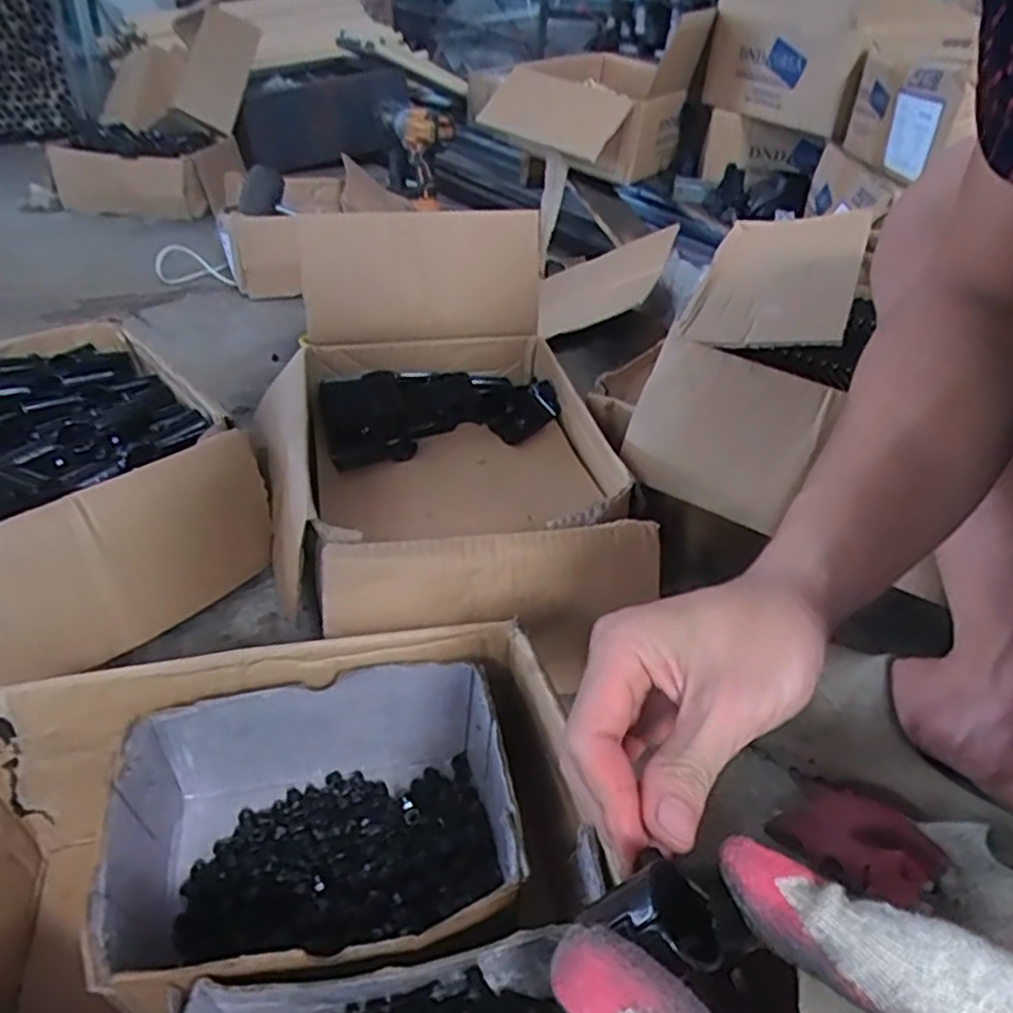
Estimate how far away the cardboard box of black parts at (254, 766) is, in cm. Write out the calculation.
Endpoints: (90, 914), (518, 807)
Real size: about 25.3 cm
Size in pixels = sqrt((518 - 90)^2 + (914 - 807)^2) = 441 px
Focal length: about 710 px
Depth = focal length * real size / size in pixels = 710 * 25.3 / 441 = 40.7 cm
